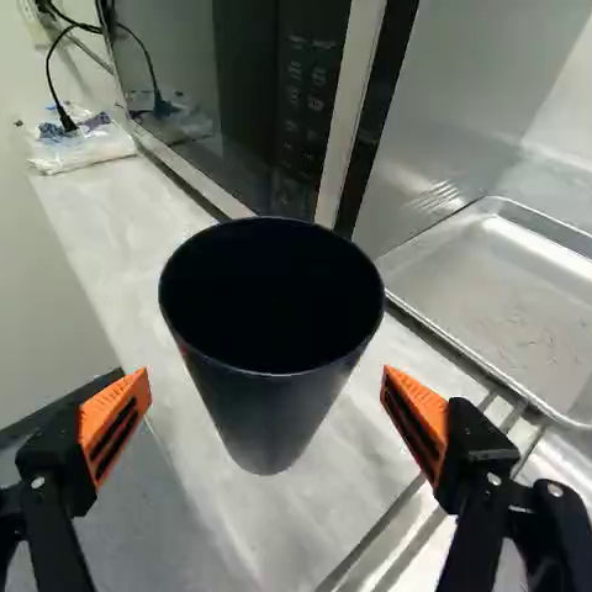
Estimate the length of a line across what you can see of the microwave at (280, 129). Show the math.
Real size ≈ 61.7 cm
Opposite edges: (128, 129), (527, 129)
Size in pixels = 527 - 128 = 399 px
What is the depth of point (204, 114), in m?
0.326
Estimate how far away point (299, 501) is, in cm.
21.1
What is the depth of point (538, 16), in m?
0.230
